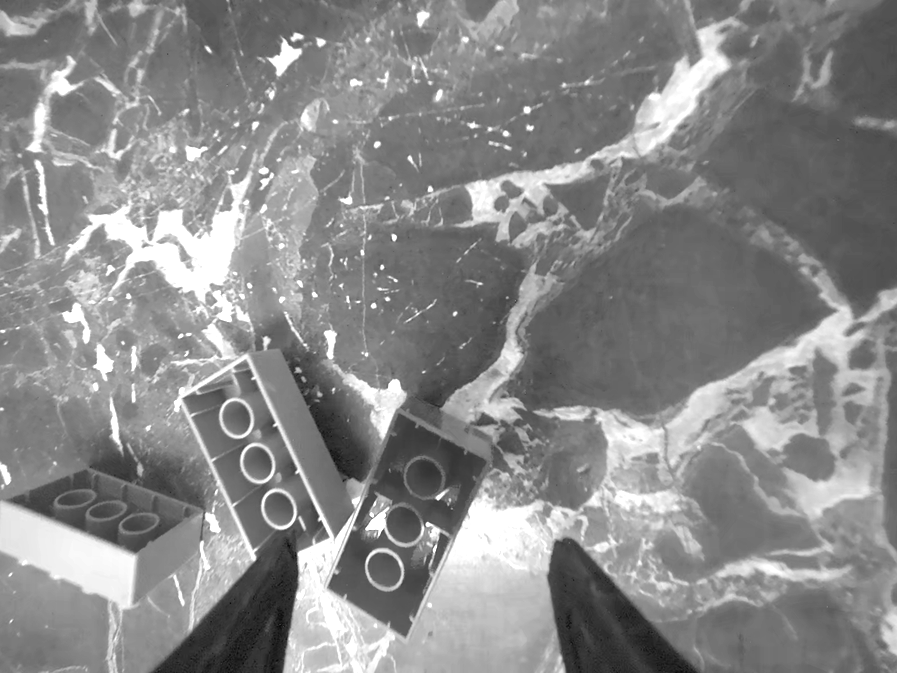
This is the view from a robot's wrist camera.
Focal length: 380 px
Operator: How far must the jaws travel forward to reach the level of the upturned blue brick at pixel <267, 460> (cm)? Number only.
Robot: 4.1
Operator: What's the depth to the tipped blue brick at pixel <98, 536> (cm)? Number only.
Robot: 13.7
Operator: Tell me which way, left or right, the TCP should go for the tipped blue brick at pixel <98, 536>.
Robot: left
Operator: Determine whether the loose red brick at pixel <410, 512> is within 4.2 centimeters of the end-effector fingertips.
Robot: Yes
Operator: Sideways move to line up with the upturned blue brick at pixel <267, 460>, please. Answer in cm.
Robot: left 5.2
